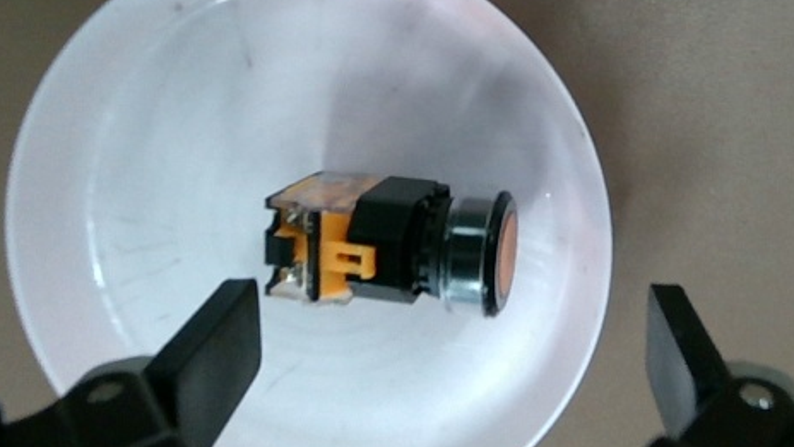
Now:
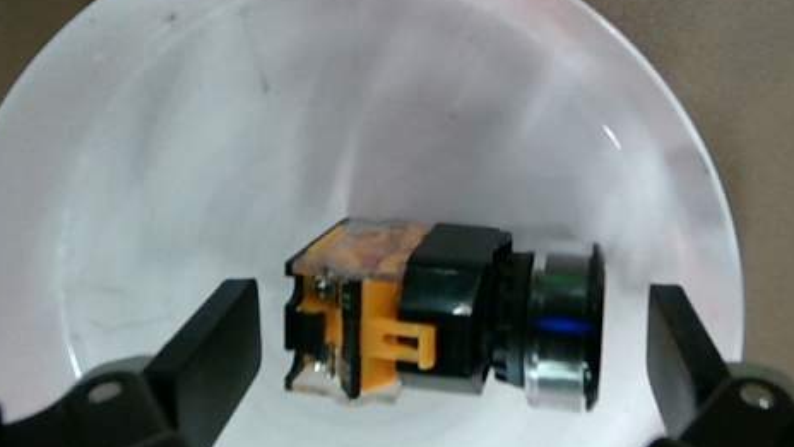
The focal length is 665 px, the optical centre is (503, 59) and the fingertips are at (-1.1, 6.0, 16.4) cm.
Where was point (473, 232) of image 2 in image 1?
[414, 182]
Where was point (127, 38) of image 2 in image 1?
[143, 23]
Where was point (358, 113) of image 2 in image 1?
[327, 87]
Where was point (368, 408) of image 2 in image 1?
[326, 308]
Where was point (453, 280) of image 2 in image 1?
[389, 215]
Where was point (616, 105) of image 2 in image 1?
[528, 89]
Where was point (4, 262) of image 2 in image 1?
[47, 194]
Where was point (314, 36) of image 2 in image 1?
[289, 25]
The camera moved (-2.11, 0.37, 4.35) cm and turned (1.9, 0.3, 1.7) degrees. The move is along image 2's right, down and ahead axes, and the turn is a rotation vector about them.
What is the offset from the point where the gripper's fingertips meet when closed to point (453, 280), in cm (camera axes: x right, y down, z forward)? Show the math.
Same point in image 1: (389, 215)
Lens distortion: small
Corrected for the turn = (389, 215) rotated by (-1.9, -0.3, -1.7) degrees = (389, 242)
Disparity in x = 389 - 453 = -64 px
Pixels from centre = 389 - 503 = -114 px
Depth = (focal length · move right - pixels from centre · move ahead) / disparity = (665 · (-2.11) - (-114) · 4.35) / (-64) = (-1403.15 - (-495.9)) / (-64) = -907.25 / (-64) = 14.2 cm
Right of the camera = (x - centre x) · depth / focal length = (453 - 503) · 14.2 / 665 = -1.1 cm
Down from the camera = (y - centre y) · depth / focal length = (280 - 59) · 14.2 / 665 = 4.7 cm
From the fingertips = (right, down, depth) - fingertips = (-1.1, 4.7, 14.2) - (-1.1, 6.0, 16.4) = (0.0, -1.3, -2.2) cm
Between the fingers? maybe
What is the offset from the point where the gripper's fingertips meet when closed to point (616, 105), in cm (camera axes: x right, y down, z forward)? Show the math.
Same point in image 1: (528, 89)
Lens distortion: small
Corrected for the turn = (528, 89) rotated by (-1.9, -0.3, -1.7) degrees = (526, 110)
Disparity in x = 526 - 616 = -90 px
Pixels from centre = 526 - 503 = 23 px
Depth = (focal length · move right - pixels from centre · move ahead) / disparity = (665 · (-2.11) - 23 · 4.35) / (-90) = (-1403.15 - 100.05) / (-90) = -1503.2 / (-90) = 16.7 cm
Right of the camera = (x - centre x) · depth / focal length = (616 - 503) · 16.7 / 665 = 2.8 cm
Down from the camera = (y - centre y) · depth / focal length = (105 - 59) · 16.7 / 665 = 1.2 cm
From the fingertips = (right, down, depth) - fingertips = (2.8, 1.2, 16.7) - (-1.1, 6.0, 16.4) = (3.9, -4.8, 0.3) cm
Between the fingers? no
